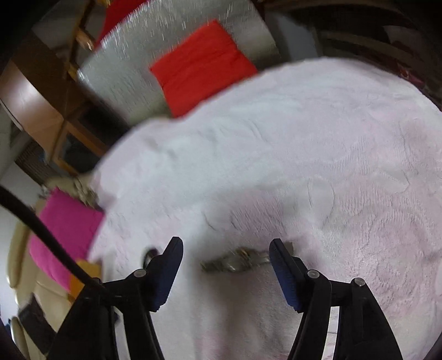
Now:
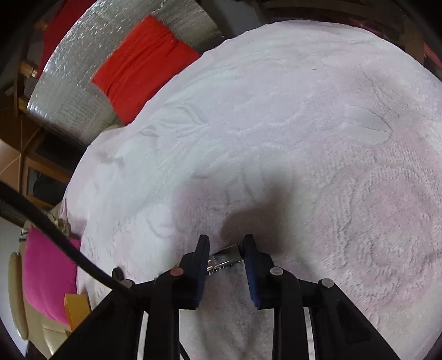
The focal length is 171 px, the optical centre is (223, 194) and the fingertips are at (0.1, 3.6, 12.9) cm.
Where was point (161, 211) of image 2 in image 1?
[220, 208]
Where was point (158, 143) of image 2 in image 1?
[219, 148]
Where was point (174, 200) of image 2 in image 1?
[234, 201]
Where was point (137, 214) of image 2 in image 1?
[193, 205]
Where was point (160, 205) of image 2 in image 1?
[219, 203]
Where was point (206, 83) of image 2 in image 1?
[270, 105]
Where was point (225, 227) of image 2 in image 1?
[275, 232]
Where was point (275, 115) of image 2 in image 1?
[327, 153]
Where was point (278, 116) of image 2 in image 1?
[329, 155]
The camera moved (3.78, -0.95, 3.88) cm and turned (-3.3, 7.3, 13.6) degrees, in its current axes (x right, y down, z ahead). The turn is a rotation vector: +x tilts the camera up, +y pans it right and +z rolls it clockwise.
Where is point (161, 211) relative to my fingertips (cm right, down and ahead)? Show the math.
Match in image 1: (220, 208)
Lens distortion: small
Without the rotation = (220, 208) rotated by (3.3, -7.3, -13.6) degrees = (201, 201)
Shift in x = 201 - 161 = 40 px
Pixels from centre = 201 - 223 = -22 px
Depth = (focal length * move right - pixels from centre * move ahead) / shift = (171 * 3.78 - (-22) * 3.88) / 40 = (646.38 - (-85.36)) / 40 = 731.74 / 40 = 18.3 cm
Right of the camera ~ -7.0 cm
Down from the camera ~ 1.9 cm
From the fingertips = (right, down, depth) - fingertips = (-7.0, 1.9, 18.3) - (0.1, 3.6, 12.9) = (-7.1, -1.7, 5.4) cm
If I closed now, would that point be between the fingertips? no
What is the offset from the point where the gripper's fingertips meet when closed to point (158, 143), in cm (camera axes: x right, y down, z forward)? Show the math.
Match in image 1: (219, 148)
Lens distortion: too large to triangulate
Depth by eye ~ 24.8 cm
Right of the camera ~ -10.3 cm
Down from the camera ~ -8.1 cm
From the fingertips = (right, down, depth) - fingertips = (-10.3, -8.1, 24.8) - (0.1, 3.6, 12.9) = (-10.4, -11.7, 11.9) cm
If I closed now, would that point be between the fingertips? no
